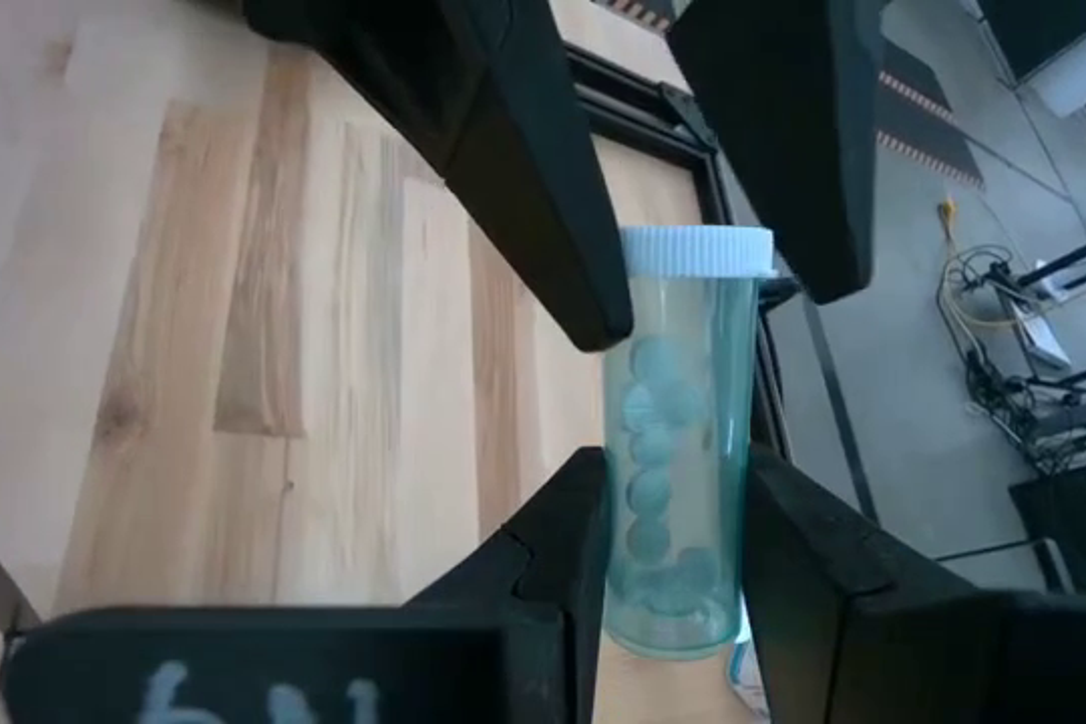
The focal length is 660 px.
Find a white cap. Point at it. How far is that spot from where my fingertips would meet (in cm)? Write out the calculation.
Where the fingertips would meet: pixel (662, 475), depth ≈ 10.9 cm
White cap: pixel (706, 252), depth ≈ 8.7 cm
Ahead = object depth − fingertip depth = 8.7 − 10.9 = -2.2 cm
Right of the fingertips ≈ 0.4 cm
Down from the fingertips ≈ -3.3 cm
Straight-line distance = √(ahead² + right² + down²) = √((-2.2)² + 0.4² + (-3.3)²) = 4.0 cm
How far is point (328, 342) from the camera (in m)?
0.349
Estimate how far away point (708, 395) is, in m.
0.092
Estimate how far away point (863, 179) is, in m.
0.107
